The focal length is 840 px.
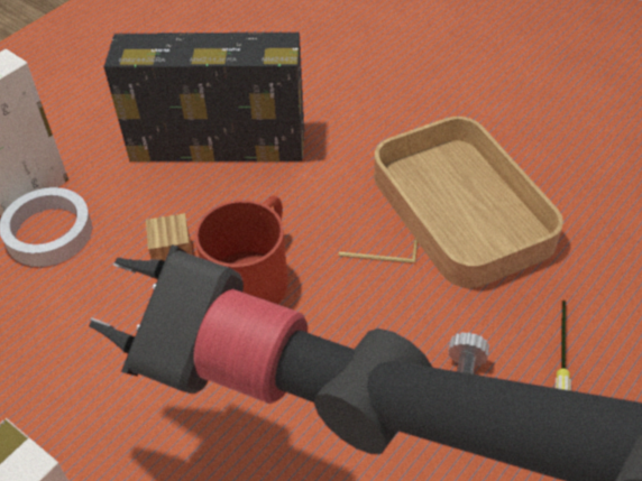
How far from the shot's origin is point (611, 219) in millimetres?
946

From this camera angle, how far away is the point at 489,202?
3.160 ft

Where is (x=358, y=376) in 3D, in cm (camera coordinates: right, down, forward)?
(2.6, 9.5, 58.7)

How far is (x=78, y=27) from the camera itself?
121.4 centimetres

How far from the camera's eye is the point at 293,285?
89.5 centimetres

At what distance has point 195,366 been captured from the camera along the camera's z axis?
0.63 meters

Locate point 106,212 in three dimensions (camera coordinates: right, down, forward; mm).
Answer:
(-250, -33, 972)

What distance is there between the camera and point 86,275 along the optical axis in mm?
911

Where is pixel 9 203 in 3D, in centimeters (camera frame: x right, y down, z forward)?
(-35.6, -4.2, 95.2)

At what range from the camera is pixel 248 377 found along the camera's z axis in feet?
2.00

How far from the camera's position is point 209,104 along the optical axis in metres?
0.95

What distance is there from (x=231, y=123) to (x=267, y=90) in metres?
0.07

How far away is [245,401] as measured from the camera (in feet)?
2.64
